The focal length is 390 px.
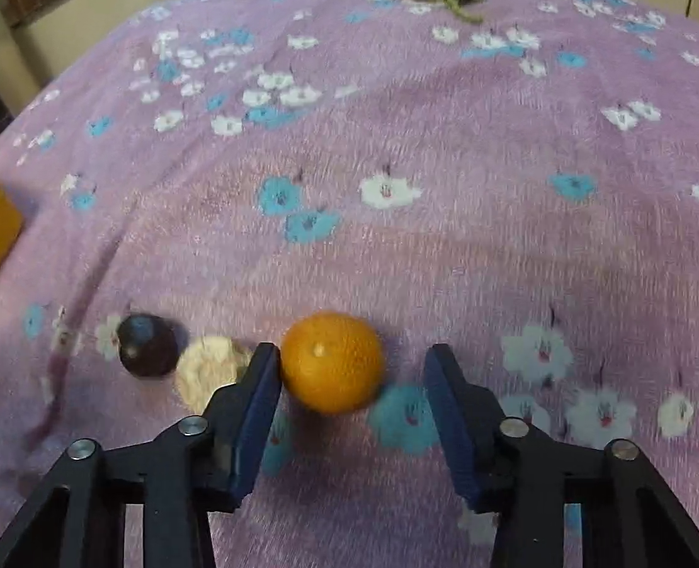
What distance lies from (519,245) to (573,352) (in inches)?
1.92

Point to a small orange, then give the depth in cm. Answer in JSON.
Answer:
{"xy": [332, 360], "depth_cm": 10.7}

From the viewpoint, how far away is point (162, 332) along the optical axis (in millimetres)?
134

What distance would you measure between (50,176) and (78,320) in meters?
0.170

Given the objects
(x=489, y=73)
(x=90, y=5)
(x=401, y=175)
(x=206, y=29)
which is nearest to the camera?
(x=401, y=175)

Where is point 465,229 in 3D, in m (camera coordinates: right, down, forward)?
(0.047, -0.022, 0.153)

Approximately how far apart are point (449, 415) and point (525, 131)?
16.0 centimetres

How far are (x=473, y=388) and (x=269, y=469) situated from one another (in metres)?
0.071

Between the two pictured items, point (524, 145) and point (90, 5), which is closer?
point (524, 145)

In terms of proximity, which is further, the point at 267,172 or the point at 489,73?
the point at 489,73

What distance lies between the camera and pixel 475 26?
253 mm

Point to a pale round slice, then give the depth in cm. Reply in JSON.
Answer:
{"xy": [210, 368], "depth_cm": 12.2}

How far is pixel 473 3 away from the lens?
0.282 meters

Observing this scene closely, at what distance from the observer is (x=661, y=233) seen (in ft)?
0.445

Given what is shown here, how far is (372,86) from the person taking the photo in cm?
21.6

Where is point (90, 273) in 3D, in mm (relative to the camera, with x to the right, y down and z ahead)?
(-134, -3, 169)

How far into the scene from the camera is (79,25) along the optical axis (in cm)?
106.9

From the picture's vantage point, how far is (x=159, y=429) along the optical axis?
0.126 metres

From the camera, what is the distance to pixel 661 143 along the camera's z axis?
6.48 inches

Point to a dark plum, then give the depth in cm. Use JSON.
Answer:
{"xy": [147, 344], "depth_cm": 12.8}
